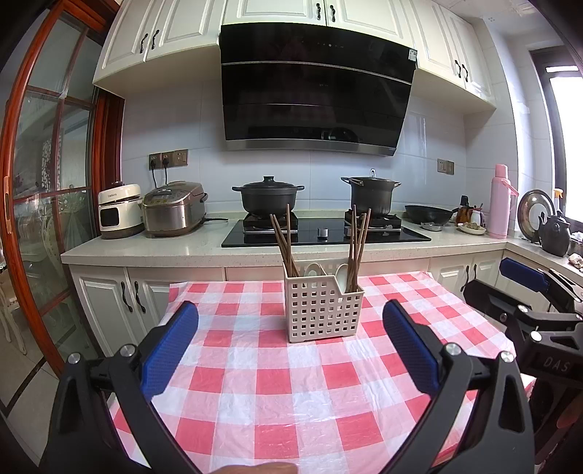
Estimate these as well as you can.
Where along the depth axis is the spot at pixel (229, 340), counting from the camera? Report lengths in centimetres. 42.2 cm
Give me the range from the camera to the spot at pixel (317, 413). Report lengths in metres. 0.254 m
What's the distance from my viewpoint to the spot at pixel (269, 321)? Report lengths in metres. 0.492 m
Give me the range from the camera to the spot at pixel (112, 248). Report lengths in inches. 27.7 in
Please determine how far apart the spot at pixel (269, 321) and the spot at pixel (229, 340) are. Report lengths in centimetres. 10.7 cm
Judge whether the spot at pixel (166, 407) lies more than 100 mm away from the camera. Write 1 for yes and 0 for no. 1
